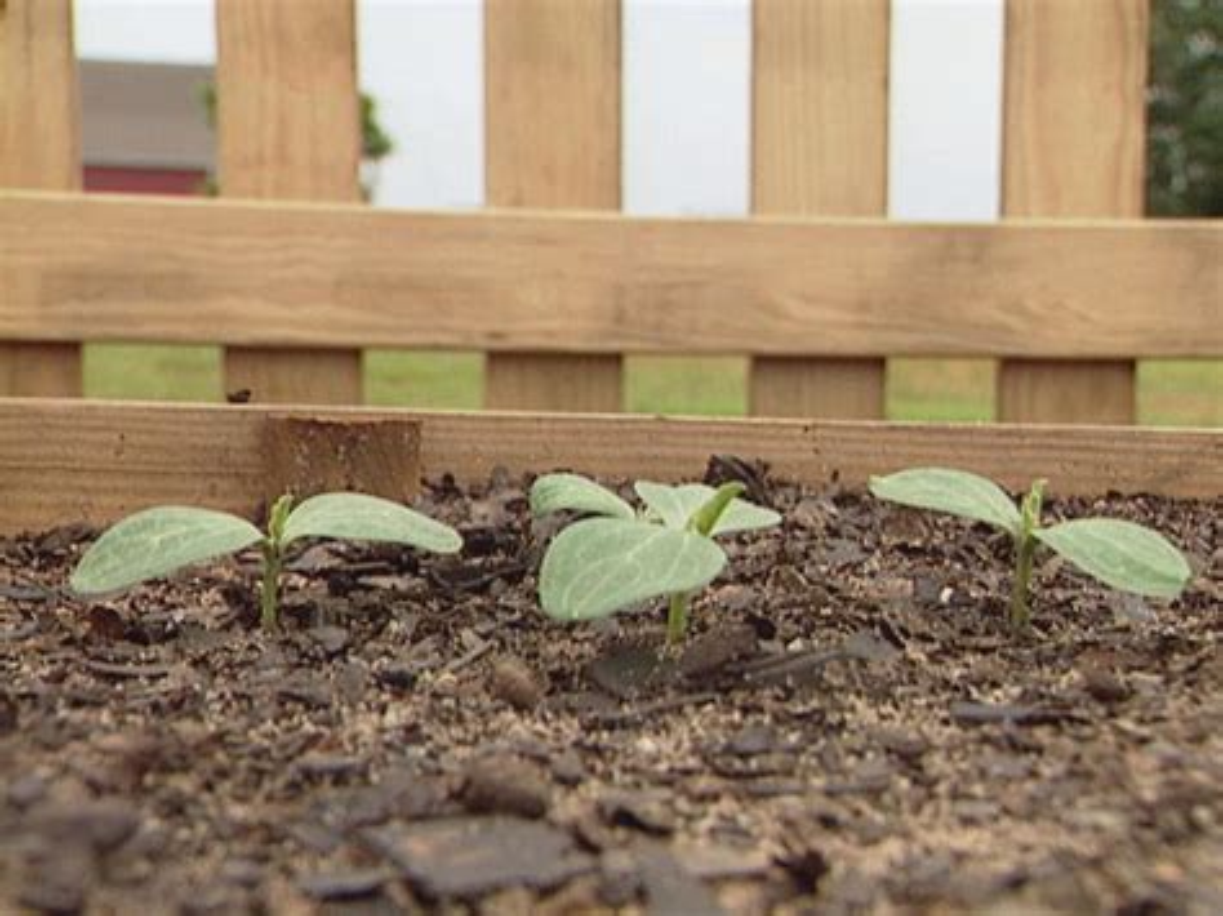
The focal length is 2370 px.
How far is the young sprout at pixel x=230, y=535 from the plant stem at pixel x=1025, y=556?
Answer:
20.5 cm.
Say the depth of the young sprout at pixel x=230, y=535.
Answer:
59.7 cm.
